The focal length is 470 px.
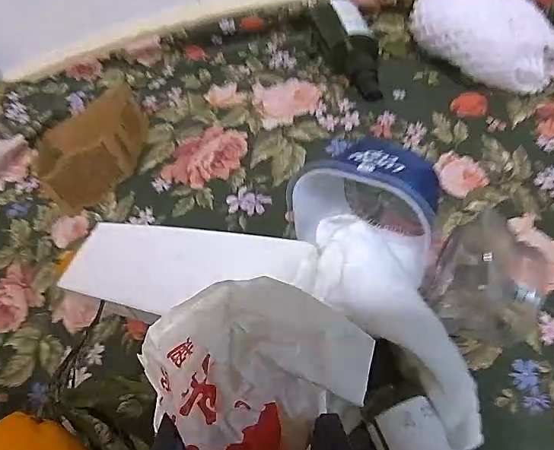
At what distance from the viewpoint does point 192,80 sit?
15.10 inches

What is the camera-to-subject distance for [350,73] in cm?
32.1

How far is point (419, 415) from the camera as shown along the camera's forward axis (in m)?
0.158

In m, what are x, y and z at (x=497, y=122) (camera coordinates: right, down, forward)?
(0.145, -0.073, 0.281)

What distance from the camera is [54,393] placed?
0.228 m

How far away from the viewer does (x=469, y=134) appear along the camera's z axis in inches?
10.99

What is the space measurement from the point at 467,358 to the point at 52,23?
439mm

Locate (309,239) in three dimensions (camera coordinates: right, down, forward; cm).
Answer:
(1.6, 0.7, 22.7)

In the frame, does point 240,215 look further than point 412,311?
Yes

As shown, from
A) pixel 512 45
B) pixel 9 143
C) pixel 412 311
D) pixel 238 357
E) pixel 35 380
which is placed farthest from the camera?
pixel 9 143

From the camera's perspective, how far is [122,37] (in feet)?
1.307

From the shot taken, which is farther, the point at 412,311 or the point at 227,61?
the point at 227,61

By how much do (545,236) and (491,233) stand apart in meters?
0.075

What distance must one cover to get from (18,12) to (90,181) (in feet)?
0.746

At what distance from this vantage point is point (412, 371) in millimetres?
172

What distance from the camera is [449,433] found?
161mm

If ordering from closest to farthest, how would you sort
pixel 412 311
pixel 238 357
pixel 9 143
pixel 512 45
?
pixel 238 357 → pixel 412 311 → pixel 512 45 → pixel 9 143

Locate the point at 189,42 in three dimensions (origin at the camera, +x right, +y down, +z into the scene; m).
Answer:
(-0.075, -0.166, 0.391)

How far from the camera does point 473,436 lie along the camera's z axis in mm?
163

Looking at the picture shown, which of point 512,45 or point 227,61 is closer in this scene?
point 512,45

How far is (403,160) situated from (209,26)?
25.3cm

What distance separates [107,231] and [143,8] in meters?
0.235

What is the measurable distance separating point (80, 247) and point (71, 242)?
11mm
